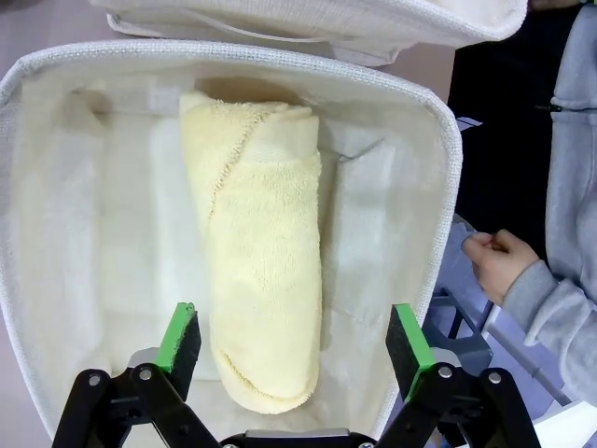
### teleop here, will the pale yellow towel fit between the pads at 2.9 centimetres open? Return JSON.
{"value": false}

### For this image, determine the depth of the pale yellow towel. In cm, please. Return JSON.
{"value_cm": 18}

